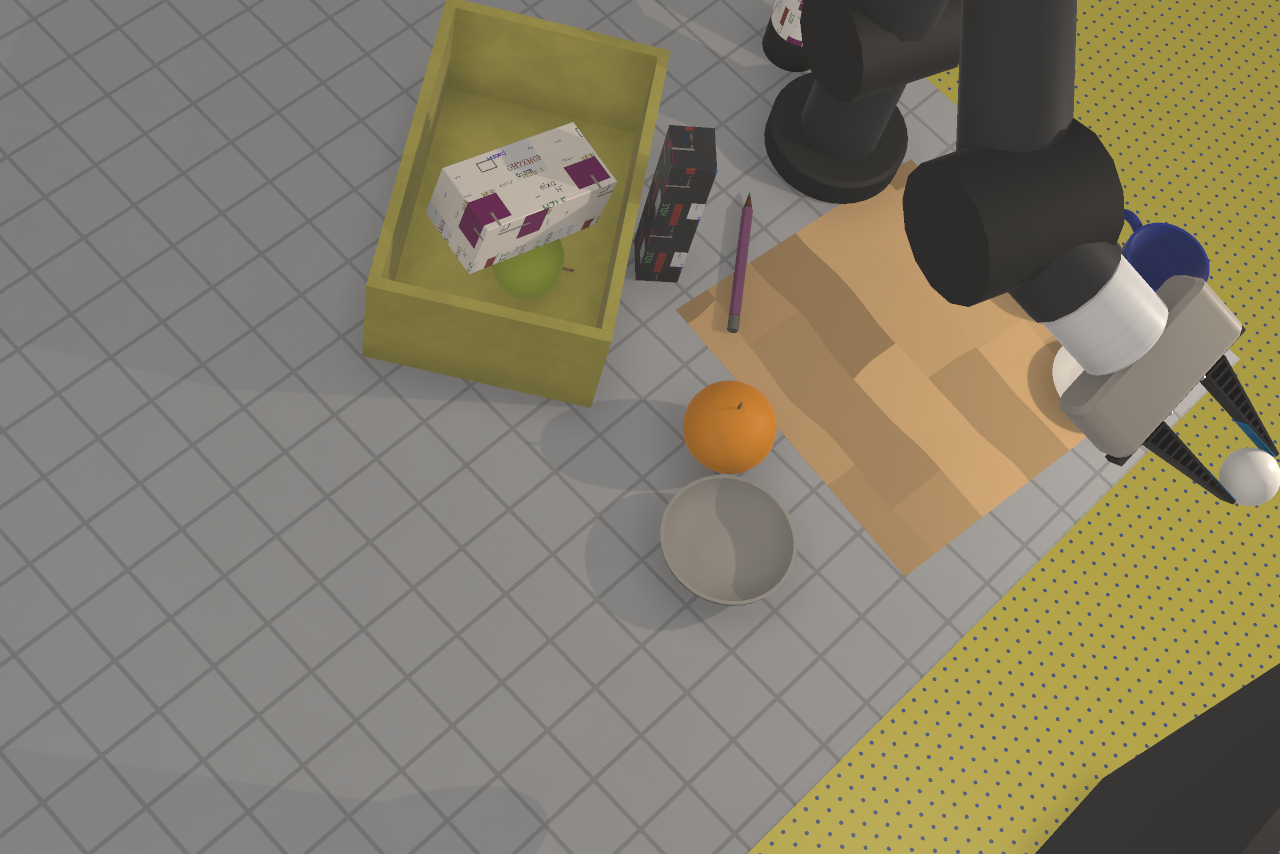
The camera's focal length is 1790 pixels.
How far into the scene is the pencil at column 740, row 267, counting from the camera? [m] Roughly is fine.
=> approx. 1.6 m
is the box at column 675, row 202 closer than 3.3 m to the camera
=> yes
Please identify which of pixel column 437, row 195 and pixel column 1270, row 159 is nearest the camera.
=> pixel column 437, row 195
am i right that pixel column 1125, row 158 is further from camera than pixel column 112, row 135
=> yes
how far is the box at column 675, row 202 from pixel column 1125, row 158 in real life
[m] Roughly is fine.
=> approx. 1.5 m
